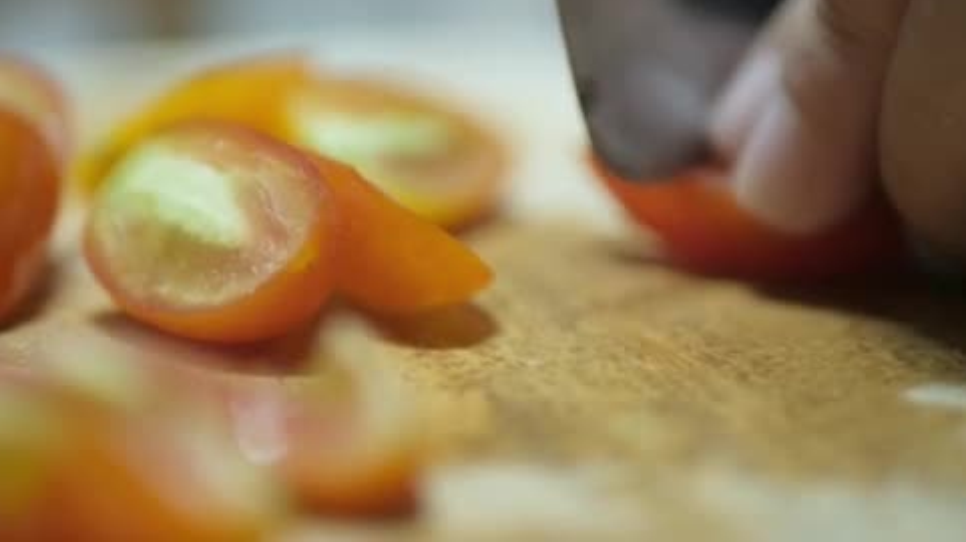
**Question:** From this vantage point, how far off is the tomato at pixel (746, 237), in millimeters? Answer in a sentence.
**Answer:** The camera is separated from the tomato at pixel (746, 237) by 226 millimeters.

